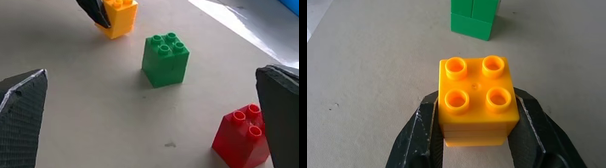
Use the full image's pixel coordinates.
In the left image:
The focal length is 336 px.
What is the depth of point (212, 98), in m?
0.31
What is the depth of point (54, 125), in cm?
27.1
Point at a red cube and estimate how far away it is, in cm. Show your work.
Location: (241, 138)
Edge pixels: (228, 113), (255, 166)
Size in the image = sqrt((255 - 228)^2 + (166 - 113)^2) = 59 px
Actual size: about 4.3 cm
Distance = focal length * actual size / size in the image = 336 * 4.3 / 59 = 24.5 cm
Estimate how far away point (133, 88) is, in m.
0.31
